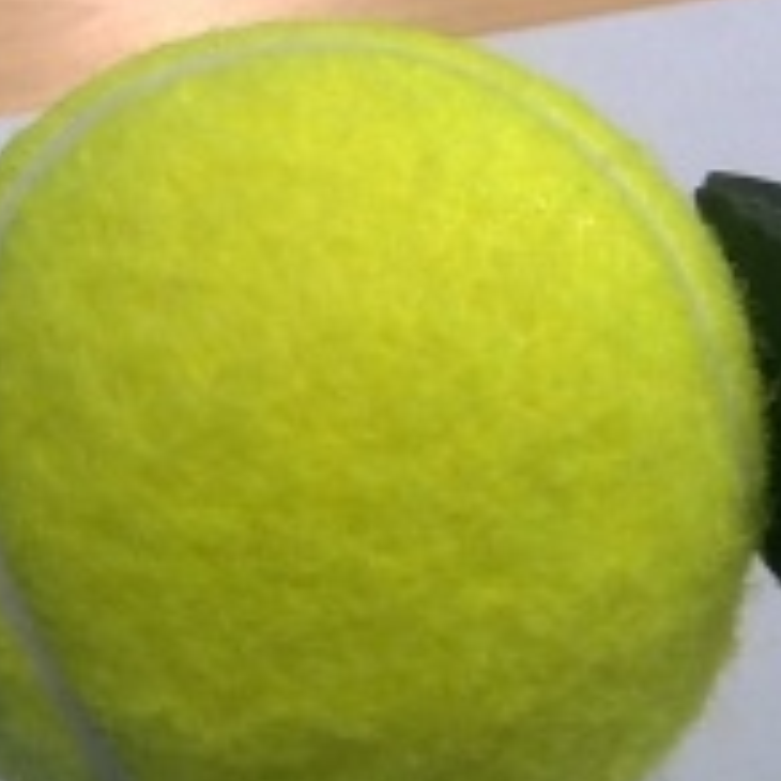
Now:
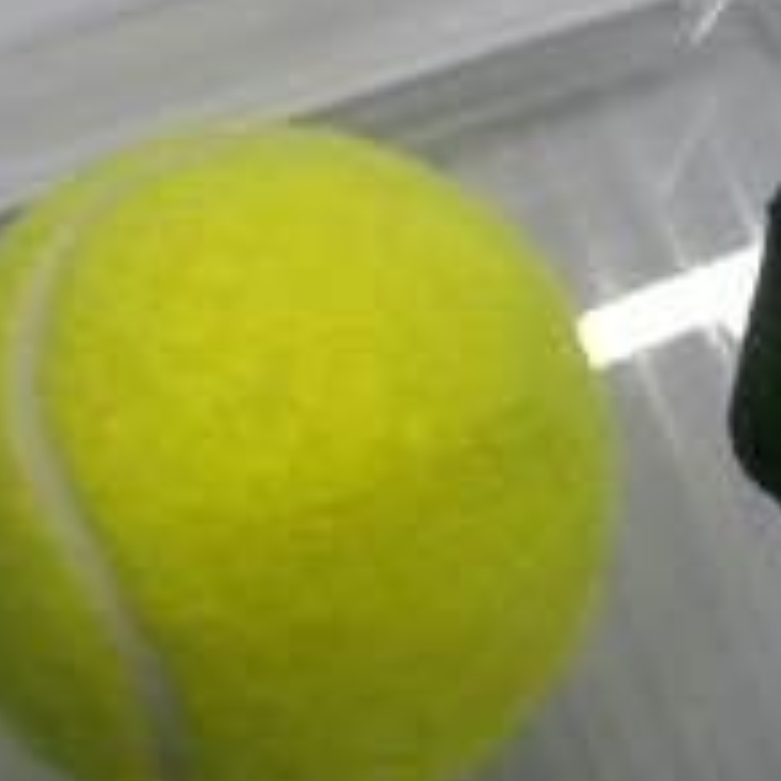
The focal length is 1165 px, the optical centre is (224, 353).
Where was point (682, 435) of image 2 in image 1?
hidden
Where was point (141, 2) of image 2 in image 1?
hidden
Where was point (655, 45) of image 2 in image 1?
hidden
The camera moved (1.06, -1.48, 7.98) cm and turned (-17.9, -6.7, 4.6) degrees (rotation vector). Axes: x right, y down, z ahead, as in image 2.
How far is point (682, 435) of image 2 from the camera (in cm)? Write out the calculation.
Match in image 1: hidden, so can't triangulate
Depth by eye ≈ 14.7 cm
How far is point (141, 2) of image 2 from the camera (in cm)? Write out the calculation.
Match in image 1: hidden, so can't triangulate
Depth by eye ≈ 17.3 cm
